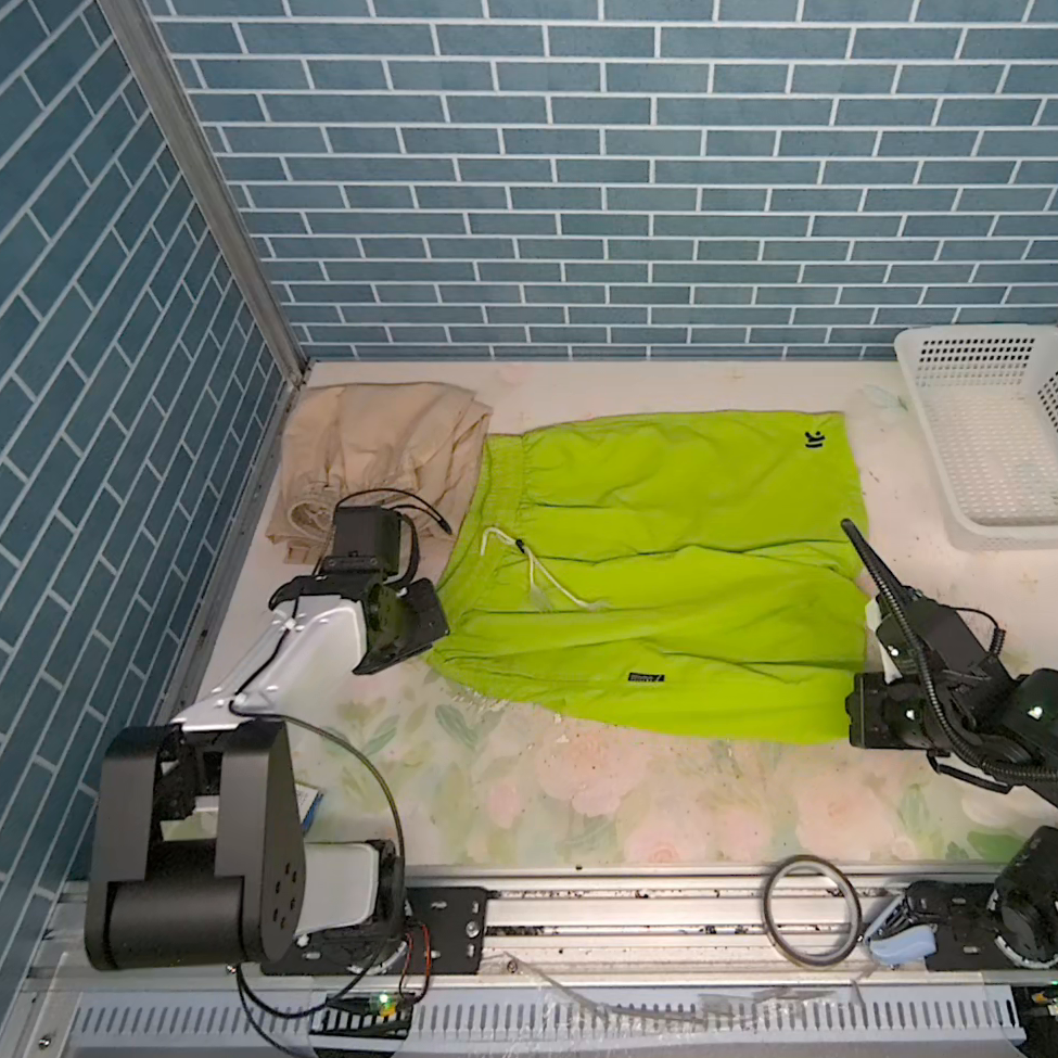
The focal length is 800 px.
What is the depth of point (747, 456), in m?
1.140
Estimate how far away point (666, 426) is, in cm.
117.8
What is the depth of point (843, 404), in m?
1.201
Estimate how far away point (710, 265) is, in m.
1.150
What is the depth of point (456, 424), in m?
1.127
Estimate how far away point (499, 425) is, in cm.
116.6
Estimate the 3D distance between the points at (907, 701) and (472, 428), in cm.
70.1
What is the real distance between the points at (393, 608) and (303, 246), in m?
0.651
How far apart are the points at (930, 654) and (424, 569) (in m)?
0.642
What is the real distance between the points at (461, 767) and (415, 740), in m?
0.063
